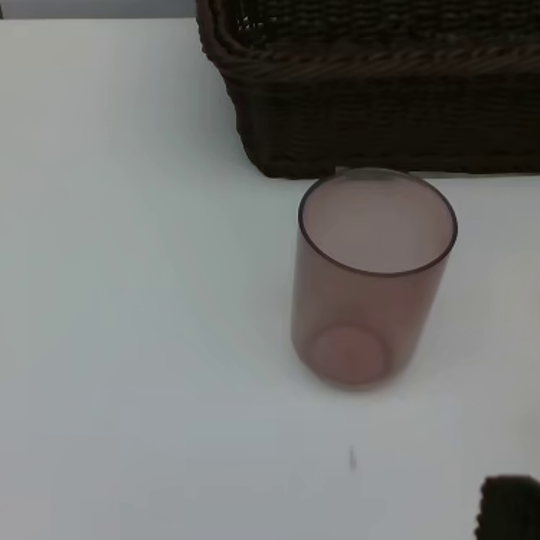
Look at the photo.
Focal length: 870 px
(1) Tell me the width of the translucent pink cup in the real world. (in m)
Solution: 0.063
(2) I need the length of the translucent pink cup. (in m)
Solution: 0.106
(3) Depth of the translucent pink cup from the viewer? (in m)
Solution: 0.407
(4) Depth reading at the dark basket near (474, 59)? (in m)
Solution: 0.452
